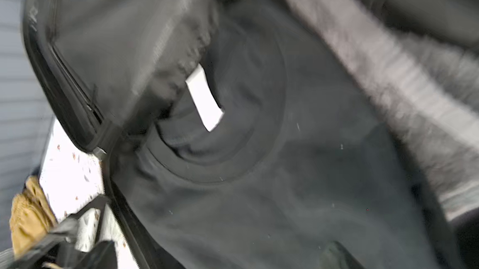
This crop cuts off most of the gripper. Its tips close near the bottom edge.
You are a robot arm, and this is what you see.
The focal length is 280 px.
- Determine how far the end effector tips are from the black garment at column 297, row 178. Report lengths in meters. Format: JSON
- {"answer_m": 0.137}
